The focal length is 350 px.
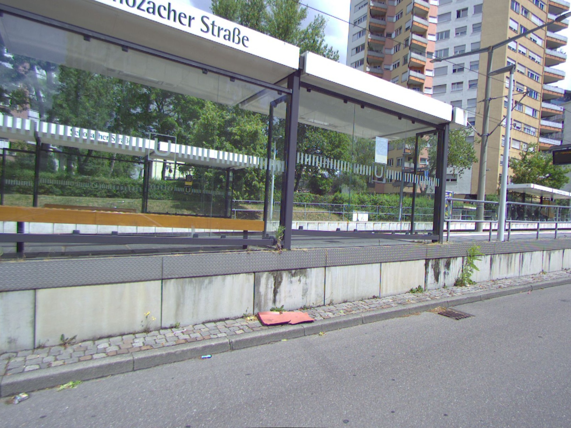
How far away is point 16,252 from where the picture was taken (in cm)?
348

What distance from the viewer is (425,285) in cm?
665

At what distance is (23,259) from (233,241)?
2.35 meters

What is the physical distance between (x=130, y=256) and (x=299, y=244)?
2.42 metres

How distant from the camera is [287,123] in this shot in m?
4.97

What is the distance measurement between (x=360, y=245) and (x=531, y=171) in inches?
2030

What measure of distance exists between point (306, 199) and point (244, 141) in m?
13.8

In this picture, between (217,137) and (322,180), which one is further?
(322,180)

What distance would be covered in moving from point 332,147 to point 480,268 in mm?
34416

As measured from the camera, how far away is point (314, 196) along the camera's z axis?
3659 cm

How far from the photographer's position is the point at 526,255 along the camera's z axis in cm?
885

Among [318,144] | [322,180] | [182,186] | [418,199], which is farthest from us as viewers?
[322,180]

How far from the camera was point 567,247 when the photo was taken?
10.2 m

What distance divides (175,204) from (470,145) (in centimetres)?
3890

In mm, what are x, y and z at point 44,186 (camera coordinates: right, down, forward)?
(-8688, -972, 12697)

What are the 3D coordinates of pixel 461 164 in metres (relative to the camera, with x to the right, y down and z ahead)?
(27.01, -7.29, 53.94)

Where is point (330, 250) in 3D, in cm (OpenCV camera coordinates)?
(68, 54, 537)

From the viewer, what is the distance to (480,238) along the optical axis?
26.1 ft

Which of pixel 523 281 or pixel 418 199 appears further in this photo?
pixel 418 199

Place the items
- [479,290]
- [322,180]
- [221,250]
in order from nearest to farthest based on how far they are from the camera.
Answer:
[221,250], [479,290], [322,180]

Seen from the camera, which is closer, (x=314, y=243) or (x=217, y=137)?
(x=314, y=243)

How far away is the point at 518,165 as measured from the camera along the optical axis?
161ft

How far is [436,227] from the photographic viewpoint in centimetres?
692
